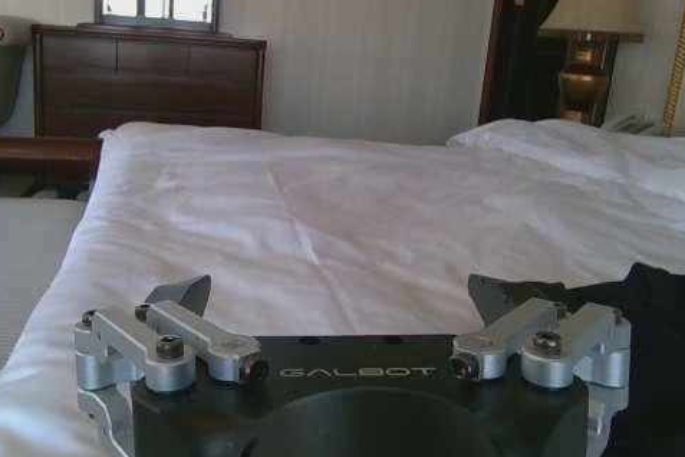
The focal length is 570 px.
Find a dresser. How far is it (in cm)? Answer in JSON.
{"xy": [101, 76], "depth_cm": 279.6}
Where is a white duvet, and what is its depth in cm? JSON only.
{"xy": [322, 236], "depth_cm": 74.9}
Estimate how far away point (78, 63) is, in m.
2.763
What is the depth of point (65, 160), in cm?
145.5
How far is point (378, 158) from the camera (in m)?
1.313
